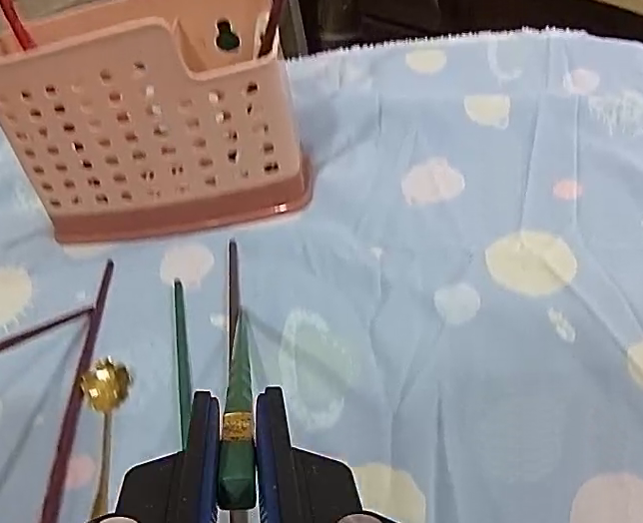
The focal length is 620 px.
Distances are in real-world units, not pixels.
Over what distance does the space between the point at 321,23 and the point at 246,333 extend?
2.951ft

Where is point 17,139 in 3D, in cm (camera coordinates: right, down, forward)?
(-19.4, -8.0, 35.9)

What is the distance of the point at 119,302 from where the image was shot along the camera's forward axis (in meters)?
0.359

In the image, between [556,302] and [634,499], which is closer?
[634,499]

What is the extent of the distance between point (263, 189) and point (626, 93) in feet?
0.907

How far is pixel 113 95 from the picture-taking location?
1.102 feet

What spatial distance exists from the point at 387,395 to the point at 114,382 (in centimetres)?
14.0

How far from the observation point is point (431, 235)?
0.356 m

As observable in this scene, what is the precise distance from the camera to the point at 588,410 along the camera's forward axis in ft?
0.848

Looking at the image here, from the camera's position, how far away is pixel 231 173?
1.232ft

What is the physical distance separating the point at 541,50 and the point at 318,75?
189mm

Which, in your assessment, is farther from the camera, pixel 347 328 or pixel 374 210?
pixel 374 210

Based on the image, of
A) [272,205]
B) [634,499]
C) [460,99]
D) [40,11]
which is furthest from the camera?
[40,11]

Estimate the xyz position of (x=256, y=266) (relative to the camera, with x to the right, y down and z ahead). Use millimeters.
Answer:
(-38, 3, 363)

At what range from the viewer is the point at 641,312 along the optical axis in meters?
0.288

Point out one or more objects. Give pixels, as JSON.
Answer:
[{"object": "green chopstick", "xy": [239, 378]}]

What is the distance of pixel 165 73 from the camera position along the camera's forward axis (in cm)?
32.4

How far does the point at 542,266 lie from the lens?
0.321 m
